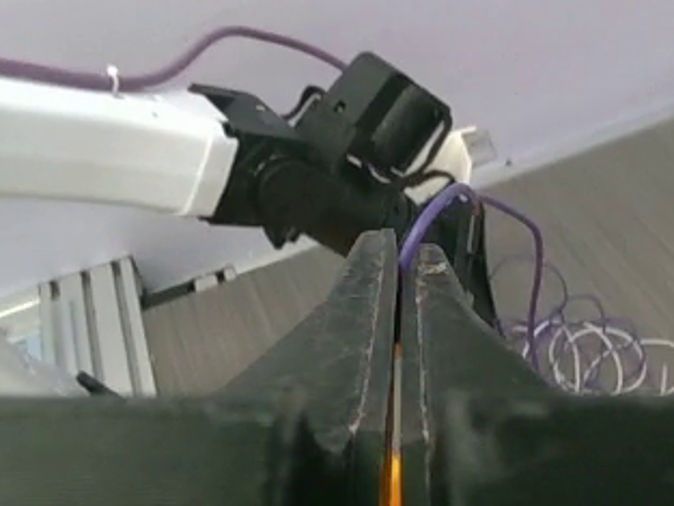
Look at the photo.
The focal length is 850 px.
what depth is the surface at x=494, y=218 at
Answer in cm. It's roughly 81.1cm from the lens.
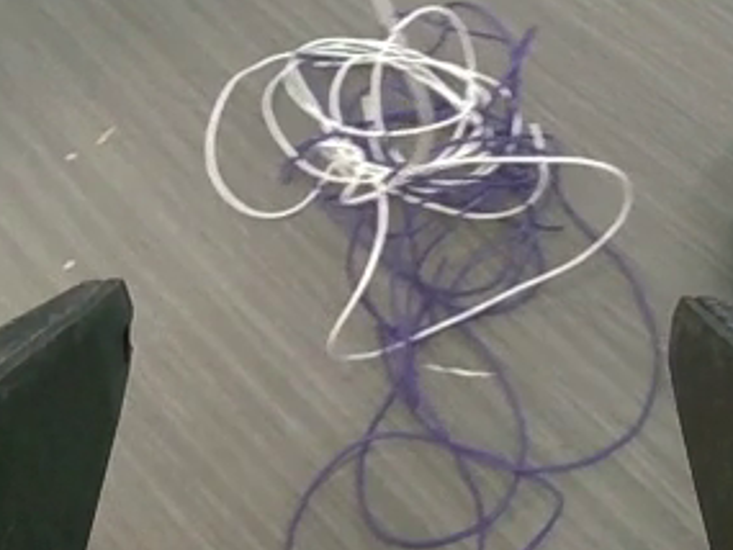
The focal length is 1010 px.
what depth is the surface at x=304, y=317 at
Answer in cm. It's roughly 39.6cm from the lens.
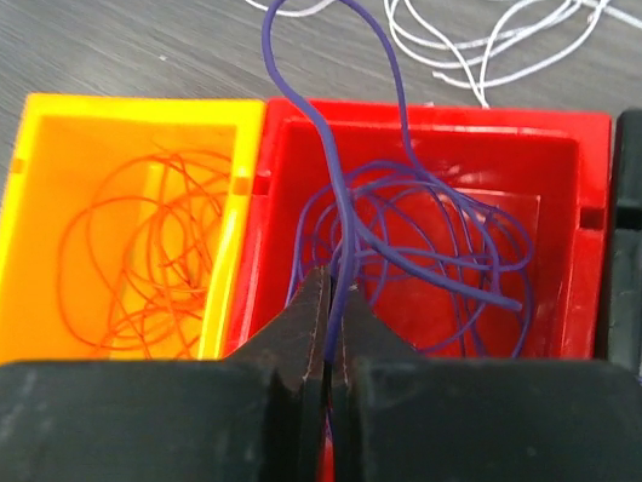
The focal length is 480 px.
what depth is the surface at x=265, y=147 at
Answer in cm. It's roughly 17.8cm from the lens.
